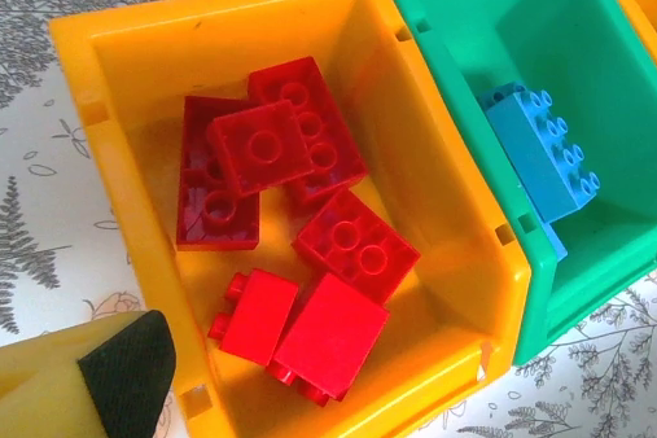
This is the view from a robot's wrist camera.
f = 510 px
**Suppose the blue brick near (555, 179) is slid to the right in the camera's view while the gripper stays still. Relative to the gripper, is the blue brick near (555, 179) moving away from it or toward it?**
away from it

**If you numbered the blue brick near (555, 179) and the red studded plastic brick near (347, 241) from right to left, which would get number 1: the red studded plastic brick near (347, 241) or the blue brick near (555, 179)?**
the blue brick

